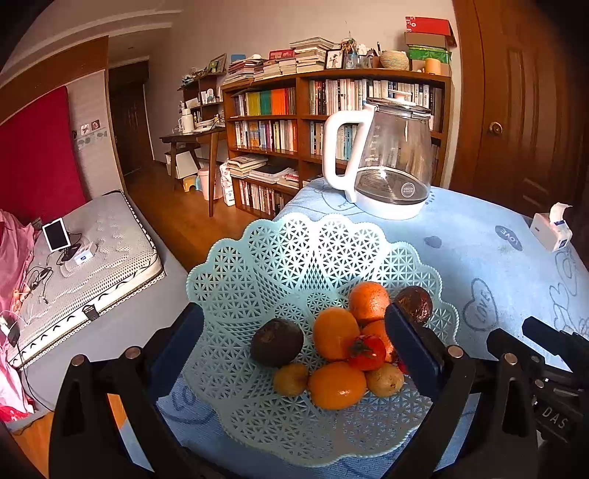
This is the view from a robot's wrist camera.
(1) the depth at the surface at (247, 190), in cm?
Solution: around 193.7cm
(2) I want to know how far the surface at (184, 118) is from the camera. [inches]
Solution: around 69.3in
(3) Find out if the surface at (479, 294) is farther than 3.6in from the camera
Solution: yep
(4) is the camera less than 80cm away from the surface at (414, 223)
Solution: yep
